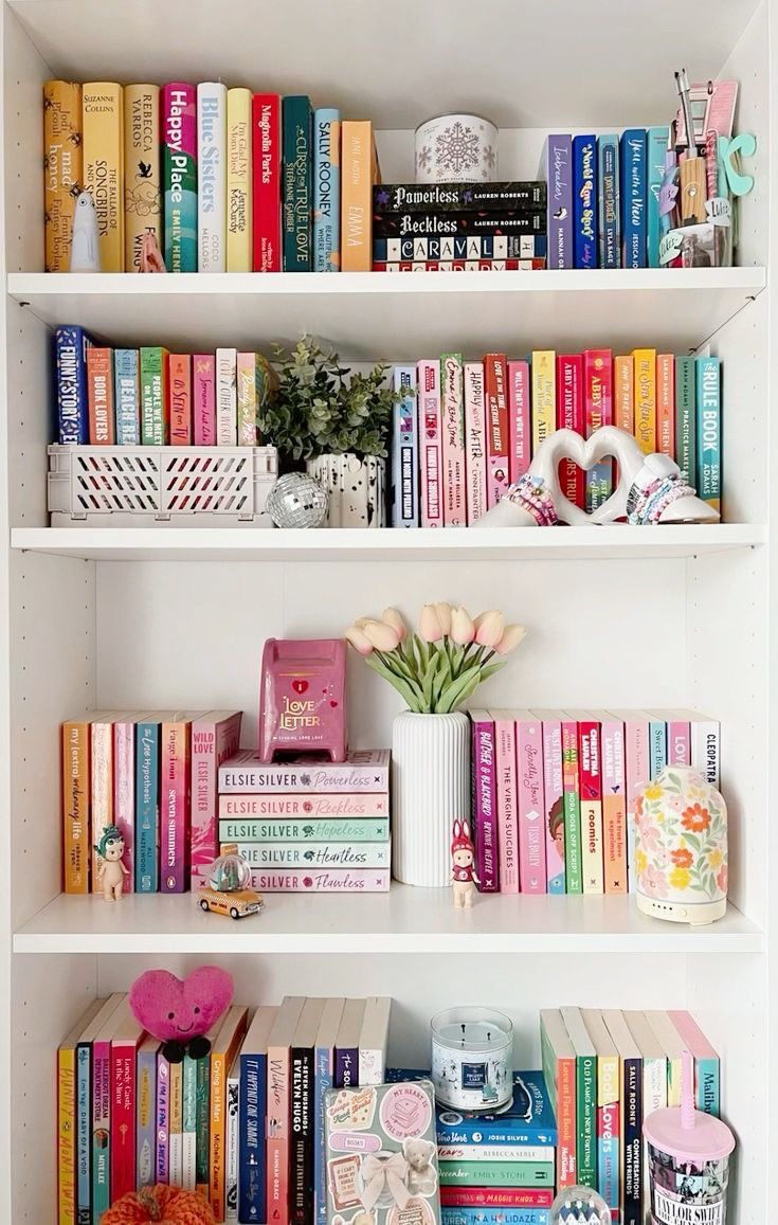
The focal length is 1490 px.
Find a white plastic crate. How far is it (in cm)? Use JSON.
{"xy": [160, 485], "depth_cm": 167.5}
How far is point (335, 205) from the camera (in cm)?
166.0
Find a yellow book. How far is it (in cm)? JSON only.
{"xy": [60, 169], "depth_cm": 165.3}
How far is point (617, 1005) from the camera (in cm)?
184.1
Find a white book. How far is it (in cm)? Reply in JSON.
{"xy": [210, 177], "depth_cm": 165.3}
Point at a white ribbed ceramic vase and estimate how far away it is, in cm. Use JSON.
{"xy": [428, 794], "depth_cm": 171.3}
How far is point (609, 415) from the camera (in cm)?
169.0
